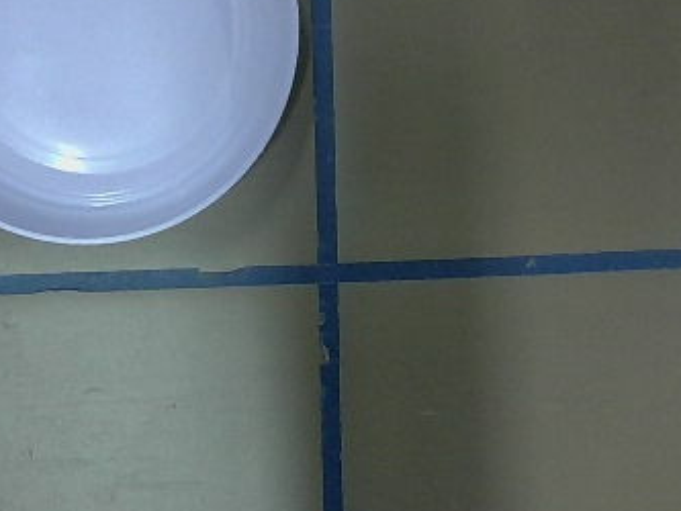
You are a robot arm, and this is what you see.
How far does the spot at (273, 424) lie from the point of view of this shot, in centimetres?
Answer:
48.5 cm
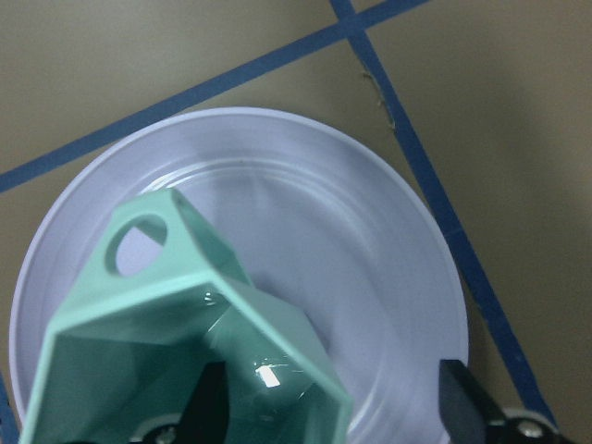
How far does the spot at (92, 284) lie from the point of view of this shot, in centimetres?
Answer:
11.3 cm
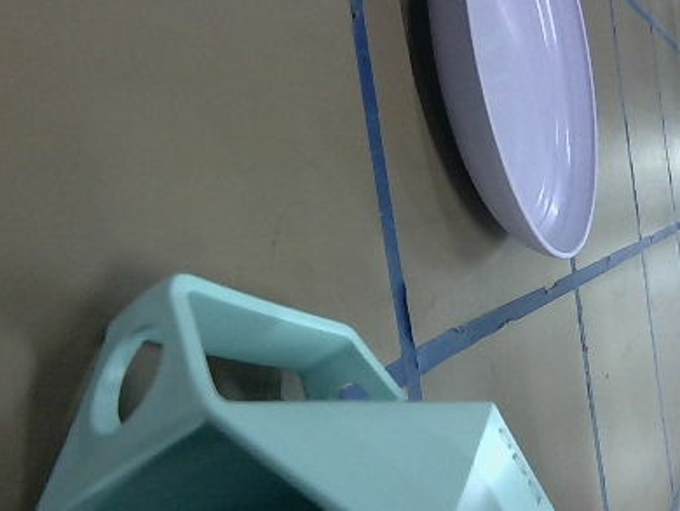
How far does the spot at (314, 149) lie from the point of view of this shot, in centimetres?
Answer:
24.8 cm
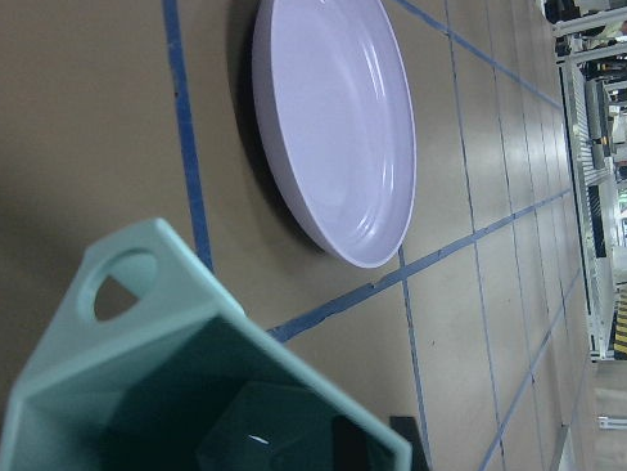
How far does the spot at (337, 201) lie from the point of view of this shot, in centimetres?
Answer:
37.8 cm
